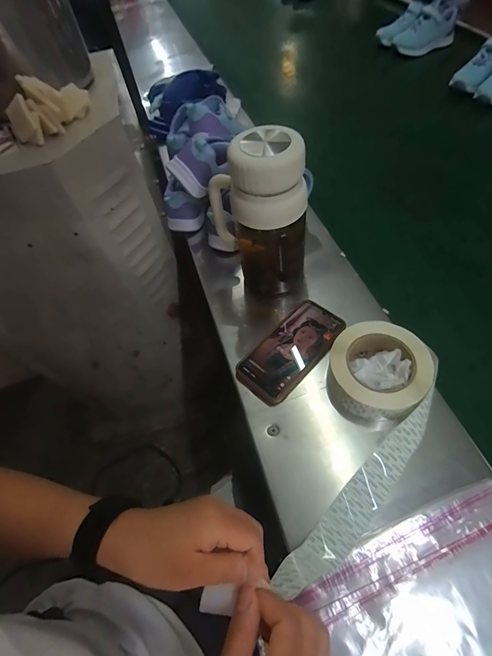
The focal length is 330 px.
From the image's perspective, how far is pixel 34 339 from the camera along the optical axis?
0.722m

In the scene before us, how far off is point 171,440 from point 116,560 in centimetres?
92.7

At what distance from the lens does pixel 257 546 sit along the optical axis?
0.798 feet

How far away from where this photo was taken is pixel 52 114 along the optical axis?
1.569ft

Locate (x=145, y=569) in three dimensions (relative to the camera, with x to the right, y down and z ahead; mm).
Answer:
(-73, 177, 232)

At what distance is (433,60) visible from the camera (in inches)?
37.87

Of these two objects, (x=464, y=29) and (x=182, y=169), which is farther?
(x=464, y=29)

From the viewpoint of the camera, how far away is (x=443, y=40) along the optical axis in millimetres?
975

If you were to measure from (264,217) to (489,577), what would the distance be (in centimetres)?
43.1

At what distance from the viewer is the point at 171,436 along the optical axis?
3.698 feet

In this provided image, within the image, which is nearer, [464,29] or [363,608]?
[363,608]

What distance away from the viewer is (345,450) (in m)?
0.370

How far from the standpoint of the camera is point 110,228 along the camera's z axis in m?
0.585

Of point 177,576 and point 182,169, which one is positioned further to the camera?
point 182,169

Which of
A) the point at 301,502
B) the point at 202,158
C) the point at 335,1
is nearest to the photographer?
the point at 301,502

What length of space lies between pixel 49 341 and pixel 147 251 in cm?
30.9

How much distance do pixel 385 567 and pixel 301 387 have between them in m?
0.206

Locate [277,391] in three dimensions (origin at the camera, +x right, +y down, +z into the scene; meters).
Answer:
(0.041, 0.082, 0.411)

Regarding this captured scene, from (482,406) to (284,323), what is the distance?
274 mm

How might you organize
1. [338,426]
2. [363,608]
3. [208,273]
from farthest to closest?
[208,273] > [338,426] > [363,608]

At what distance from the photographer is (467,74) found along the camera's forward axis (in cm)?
81.3

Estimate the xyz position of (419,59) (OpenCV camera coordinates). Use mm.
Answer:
(513, -785, 981)

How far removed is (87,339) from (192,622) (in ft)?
1.954
